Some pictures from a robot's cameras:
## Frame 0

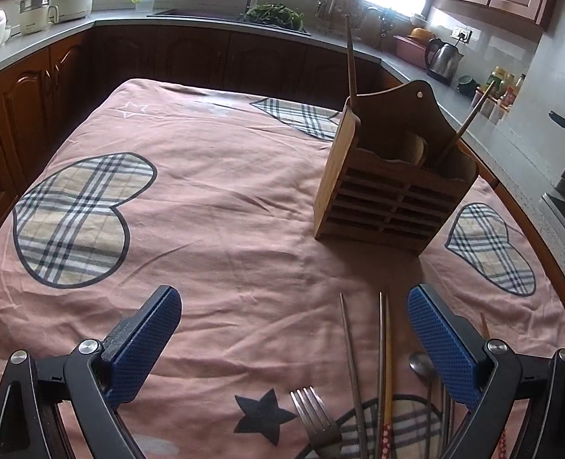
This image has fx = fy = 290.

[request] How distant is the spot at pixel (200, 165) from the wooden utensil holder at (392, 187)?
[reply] 23.6 cm
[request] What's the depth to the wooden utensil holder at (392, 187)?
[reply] 26.4 cm
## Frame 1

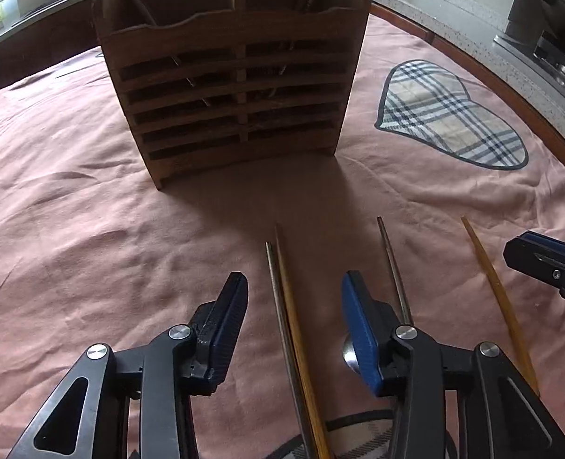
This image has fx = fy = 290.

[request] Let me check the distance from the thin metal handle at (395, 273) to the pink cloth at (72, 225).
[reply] 22.1 cm
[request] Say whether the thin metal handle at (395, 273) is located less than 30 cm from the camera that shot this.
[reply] yep
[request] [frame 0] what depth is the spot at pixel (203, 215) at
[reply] 29.9 cm
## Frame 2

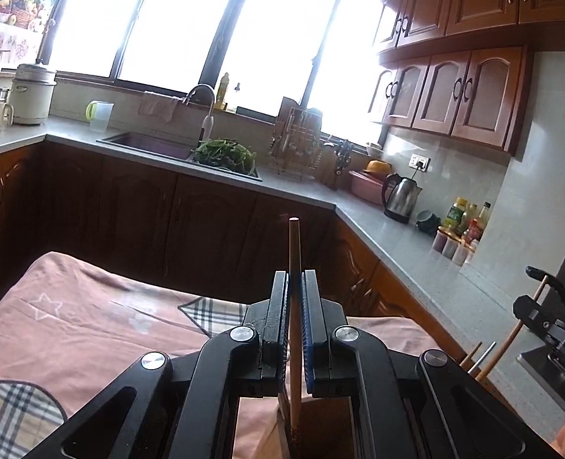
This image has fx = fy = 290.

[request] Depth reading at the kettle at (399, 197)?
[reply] 139.2 cm
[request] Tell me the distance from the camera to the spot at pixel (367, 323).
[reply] 57.0 cm
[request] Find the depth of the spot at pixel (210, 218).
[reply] 124.2 cm
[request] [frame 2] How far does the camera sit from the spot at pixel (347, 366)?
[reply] 7.3 cm
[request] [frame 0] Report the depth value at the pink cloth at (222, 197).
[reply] 32.4 cm
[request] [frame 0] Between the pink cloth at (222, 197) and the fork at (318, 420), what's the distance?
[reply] 24.9 cm
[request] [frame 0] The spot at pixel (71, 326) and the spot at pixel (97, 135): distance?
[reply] 29.8 cm
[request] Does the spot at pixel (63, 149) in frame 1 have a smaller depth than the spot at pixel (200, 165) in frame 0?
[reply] yep
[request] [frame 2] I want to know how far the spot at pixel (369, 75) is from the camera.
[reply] 174.9 cm
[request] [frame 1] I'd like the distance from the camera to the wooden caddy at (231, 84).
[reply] 14.5 cm
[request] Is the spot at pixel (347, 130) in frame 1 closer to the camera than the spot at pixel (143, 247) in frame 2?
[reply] yep
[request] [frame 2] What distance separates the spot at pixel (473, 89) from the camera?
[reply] 86.4 cm
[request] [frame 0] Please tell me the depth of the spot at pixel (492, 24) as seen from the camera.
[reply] 90.7 cm
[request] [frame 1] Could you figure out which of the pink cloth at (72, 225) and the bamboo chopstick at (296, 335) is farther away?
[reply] the pink cloth
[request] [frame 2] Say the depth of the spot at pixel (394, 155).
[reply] 184.1 cm
